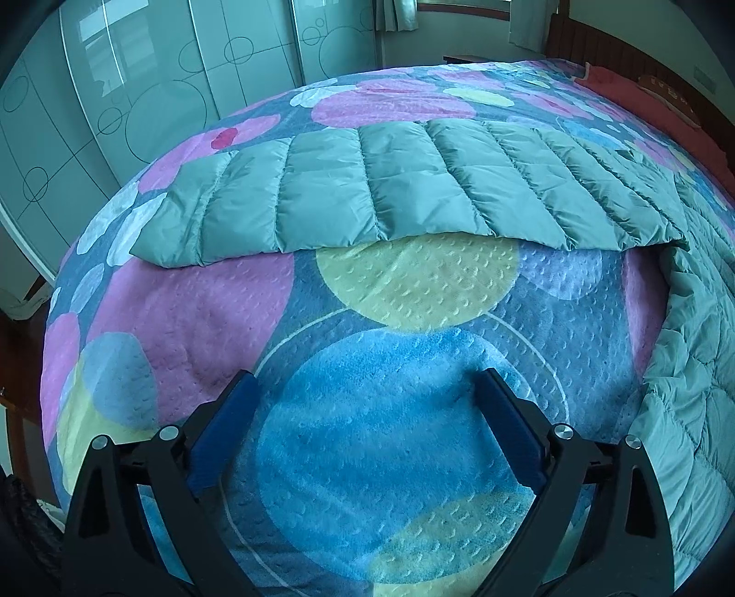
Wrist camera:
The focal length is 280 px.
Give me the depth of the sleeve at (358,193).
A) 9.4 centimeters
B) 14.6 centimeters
B
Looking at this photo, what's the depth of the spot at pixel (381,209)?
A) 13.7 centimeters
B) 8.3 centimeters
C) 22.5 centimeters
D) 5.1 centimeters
A
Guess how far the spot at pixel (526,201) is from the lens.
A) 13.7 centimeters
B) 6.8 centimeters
A
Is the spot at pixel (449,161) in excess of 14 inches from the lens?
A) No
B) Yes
A
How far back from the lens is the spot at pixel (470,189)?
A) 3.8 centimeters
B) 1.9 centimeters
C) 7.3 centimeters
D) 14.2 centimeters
D
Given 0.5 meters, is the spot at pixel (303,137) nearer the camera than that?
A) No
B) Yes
B
